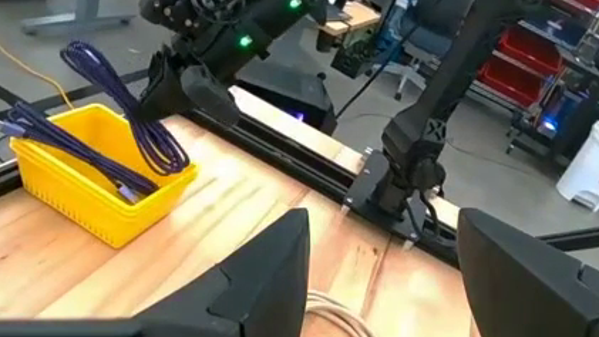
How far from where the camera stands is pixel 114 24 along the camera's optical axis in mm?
2986

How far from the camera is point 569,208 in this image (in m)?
3.251

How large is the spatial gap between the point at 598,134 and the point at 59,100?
3354 millimetres

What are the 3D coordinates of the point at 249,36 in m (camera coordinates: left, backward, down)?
(0.045, -0.428, -0.123)

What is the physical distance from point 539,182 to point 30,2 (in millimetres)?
3683

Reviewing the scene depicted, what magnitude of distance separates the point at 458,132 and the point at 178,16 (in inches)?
140.07

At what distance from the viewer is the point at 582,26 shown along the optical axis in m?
3.781

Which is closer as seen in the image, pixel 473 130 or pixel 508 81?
pixel 473 130

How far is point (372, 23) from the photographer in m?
2.268

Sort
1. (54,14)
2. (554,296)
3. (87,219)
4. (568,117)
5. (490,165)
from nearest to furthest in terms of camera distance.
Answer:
(554,296)
(87,219)
(54,14)
(490,165)
(568,117)

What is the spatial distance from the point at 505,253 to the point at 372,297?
51.4 centimetres

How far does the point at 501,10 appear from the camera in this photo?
0.521 m

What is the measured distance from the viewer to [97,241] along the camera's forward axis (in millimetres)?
497

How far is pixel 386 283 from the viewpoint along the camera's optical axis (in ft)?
1.965

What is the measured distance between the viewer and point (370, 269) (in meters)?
0.613

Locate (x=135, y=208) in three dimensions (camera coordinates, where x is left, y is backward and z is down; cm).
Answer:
(15.3, -45.3, 3.7)

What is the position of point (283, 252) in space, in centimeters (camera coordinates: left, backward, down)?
(0.2, -8.1, 1.5)

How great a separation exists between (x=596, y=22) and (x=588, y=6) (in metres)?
0.164

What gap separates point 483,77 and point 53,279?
4430 millimetres

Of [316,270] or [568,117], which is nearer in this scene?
[316,270]

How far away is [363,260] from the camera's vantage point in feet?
2.039

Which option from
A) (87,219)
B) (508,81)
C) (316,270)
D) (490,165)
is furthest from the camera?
(508,81)

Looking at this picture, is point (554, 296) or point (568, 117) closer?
point (554, 296)
